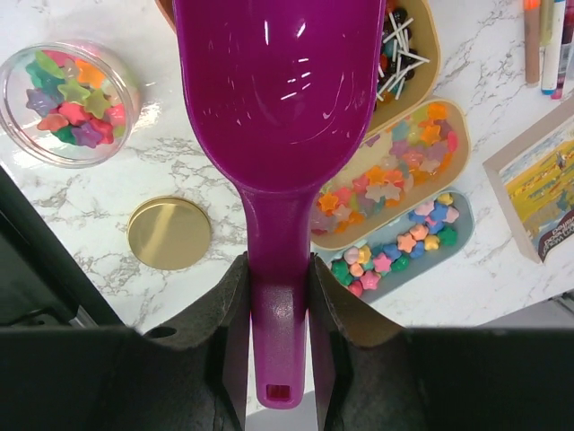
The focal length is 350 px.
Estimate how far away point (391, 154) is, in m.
0.373
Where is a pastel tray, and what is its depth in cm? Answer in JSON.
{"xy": [386, 235], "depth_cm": 43.4}
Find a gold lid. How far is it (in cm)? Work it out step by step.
Location: (168, 228)
Edges: (127, 233), (210, 233)
Size in the image = 210 - 127 = 83 px
Physical size: about 8.1 cm
Depth = focal length * physical size / size in the image = 350 * 8.1 / 83 = 34.2 cm
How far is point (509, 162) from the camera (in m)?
0.399
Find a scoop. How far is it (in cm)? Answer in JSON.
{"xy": [280, 74], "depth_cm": 10.3}
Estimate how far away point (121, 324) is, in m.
0.425
